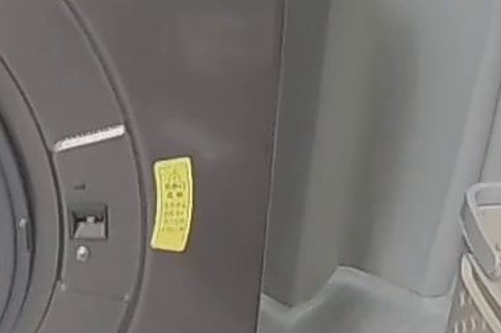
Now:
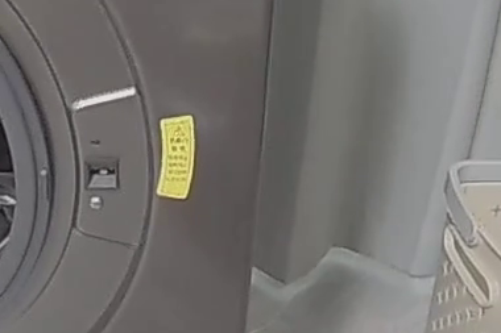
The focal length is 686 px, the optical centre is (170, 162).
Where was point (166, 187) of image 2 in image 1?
[161, 238]
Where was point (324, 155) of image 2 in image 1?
[331, 174]
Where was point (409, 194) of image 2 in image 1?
[419, 212]
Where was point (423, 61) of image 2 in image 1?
[434, 74]
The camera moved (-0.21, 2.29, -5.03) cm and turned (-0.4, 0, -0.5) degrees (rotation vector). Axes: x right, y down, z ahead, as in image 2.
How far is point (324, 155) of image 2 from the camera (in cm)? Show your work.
Match in image 1: (331, 174)
Lens distortion: small
Corrected for the turn = (331, 174) rotated by (0.4, 0, 0.5) degrees = (331, 171)
Disparity in y = 171 - 155 = 16 px
Pixels from centre = 171 - 162 = 9 px
Depth = (focal length × move down - pixels from centre × move ahead) / disparity = (686 × 2.29 - 9 × (-5.03)) / 16 = (1570.94 - (-45.27)) / 16 = 1616.21 / 16 = 101.0 cm
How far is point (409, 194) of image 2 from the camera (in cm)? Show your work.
Match in image 1: (419, 212)
Lens distortion: too large to triangulate
Depth by eye ≈ 108.0 cm
